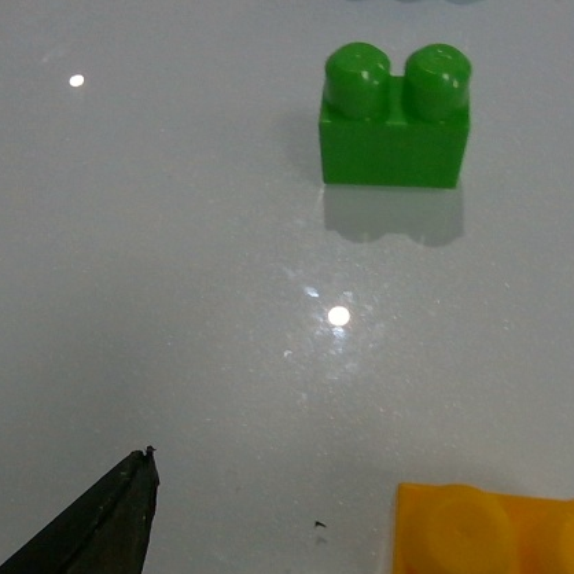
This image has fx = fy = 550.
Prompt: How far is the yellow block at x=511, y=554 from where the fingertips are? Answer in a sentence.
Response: Measured from the fingertips, the yellow block at x=511, y=554 is 69 mm away.

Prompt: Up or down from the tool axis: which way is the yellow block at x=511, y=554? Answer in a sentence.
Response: For pointing at the yellow block at x=511, y=554, the required vertical shift in the gripper's own frame is down.

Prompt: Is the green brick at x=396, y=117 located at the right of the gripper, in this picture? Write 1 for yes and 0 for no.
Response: 1

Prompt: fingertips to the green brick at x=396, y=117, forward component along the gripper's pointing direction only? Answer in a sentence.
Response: The gripper's remaining advance to be level with the green brick at x=396, y=117 is 159 mm.

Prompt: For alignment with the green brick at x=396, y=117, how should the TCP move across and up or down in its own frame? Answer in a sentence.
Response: The alignment correction needed for the green brick at x=396, y=117 in gripper coordinates is 25 mm to the right and 32 mm up.

